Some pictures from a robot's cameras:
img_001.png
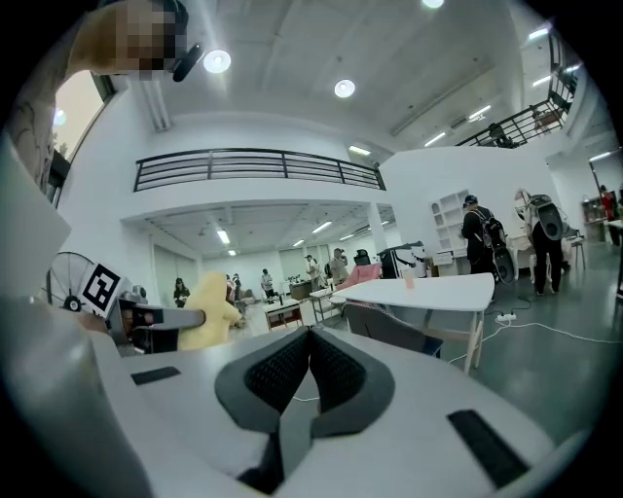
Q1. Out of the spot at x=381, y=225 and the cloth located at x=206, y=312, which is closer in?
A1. cloth located at x=206, y=312

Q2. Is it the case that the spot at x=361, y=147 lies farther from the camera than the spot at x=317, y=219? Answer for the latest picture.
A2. yes

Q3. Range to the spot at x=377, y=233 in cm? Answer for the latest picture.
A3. 360

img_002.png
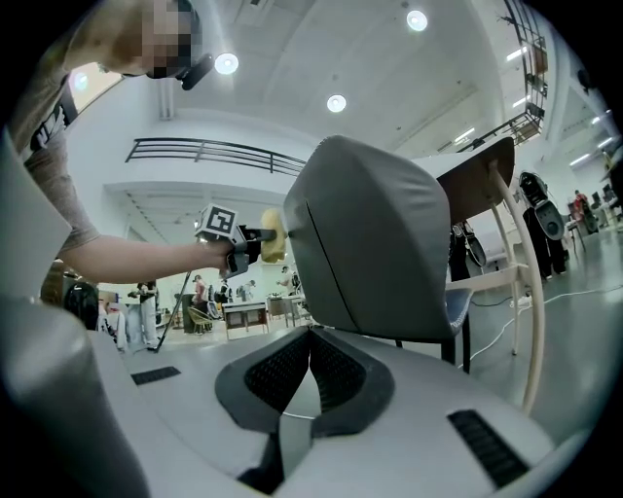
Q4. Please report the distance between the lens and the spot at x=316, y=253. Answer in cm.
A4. 35

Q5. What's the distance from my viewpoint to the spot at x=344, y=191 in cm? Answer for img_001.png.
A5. 328

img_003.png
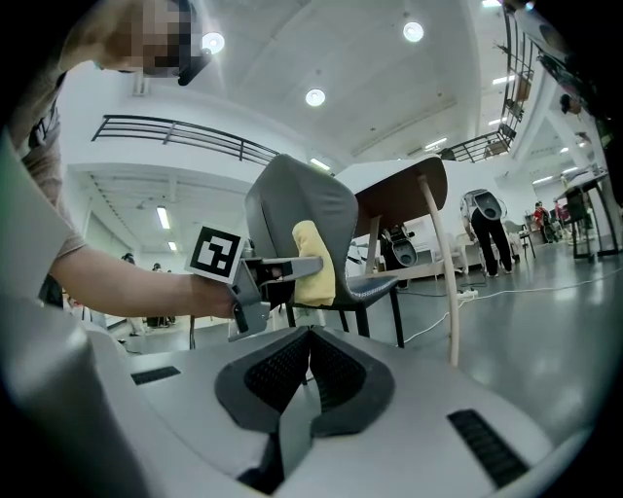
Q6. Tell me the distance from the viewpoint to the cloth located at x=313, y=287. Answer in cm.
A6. 24

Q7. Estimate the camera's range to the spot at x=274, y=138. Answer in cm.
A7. 362

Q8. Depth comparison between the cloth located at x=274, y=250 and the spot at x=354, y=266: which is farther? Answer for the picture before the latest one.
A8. cloth located at x=274, y=250

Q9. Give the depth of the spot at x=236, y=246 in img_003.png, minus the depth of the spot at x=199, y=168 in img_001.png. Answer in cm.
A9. -206

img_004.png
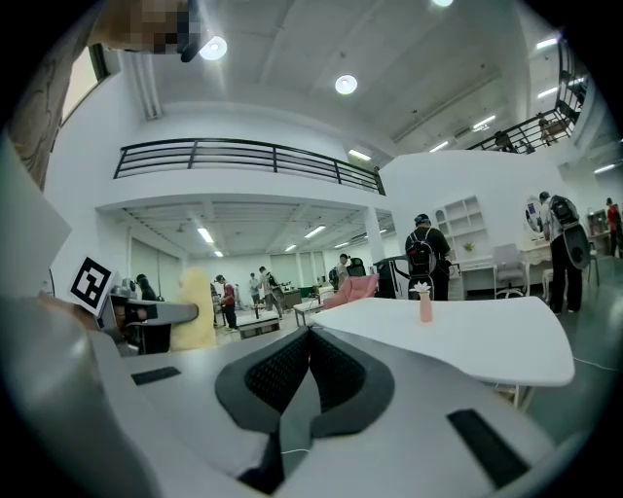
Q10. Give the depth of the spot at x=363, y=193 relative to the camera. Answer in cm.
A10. 330

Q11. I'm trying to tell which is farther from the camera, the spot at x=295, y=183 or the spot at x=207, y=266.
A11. spot at x=207, y=266

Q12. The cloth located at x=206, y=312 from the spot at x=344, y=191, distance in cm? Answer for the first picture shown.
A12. 356

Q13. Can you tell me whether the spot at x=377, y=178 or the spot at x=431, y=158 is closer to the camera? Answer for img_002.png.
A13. spot at x=377, y=178

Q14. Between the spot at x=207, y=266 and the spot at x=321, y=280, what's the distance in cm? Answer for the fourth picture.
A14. 476

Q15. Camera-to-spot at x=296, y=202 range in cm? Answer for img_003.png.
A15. 33

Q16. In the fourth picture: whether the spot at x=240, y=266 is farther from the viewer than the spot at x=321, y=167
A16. yes

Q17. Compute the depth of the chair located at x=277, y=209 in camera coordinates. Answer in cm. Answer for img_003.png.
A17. 38

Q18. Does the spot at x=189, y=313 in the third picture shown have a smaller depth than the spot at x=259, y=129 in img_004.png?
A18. yes

